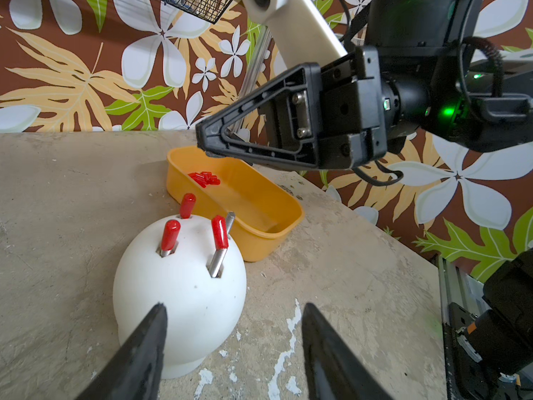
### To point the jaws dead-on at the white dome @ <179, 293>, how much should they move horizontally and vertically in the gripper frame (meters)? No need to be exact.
left: 0.04 m; down: 0.06 m

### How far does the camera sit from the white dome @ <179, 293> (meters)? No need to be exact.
0.17 m

